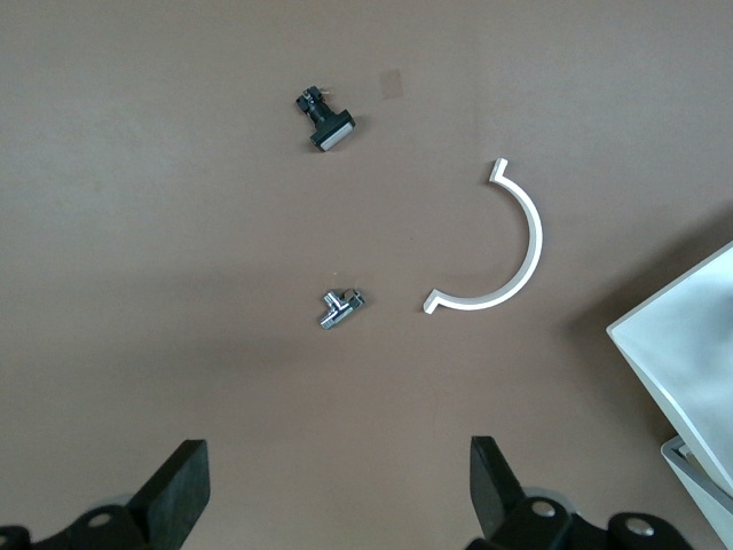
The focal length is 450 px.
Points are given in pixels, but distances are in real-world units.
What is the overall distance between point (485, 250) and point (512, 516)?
444 millimetres

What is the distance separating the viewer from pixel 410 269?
53.4 centimetres

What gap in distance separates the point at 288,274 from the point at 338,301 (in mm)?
70

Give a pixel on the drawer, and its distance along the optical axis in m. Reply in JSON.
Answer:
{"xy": [687, 343], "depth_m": 0.494}

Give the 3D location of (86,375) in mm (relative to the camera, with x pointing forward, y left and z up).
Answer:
(572, 369, -124)

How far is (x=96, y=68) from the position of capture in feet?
1.624

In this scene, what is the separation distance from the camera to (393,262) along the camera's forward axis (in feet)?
1.747

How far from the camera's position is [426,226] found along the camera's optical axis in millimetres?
522

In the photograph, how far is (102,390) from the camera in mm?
576

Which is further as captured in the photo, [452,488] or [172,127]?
[452,488]

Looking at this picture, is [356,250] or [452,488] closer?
[356,250]

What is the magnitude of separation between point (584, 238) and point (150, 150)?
0.518m

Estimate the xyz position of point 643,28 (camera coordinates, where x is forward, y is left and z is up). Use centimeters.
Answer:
(47.3, -29.4, 27.1)

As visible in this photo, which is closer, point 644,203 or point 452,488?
point 644,203

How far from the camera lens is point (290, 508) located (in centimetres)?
60.5

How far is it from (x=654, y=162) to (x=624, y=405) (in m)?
0.300

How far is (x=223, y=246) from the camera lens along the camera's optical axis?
0.533m

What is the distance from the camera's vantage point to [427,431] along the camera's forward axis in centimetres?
57.6
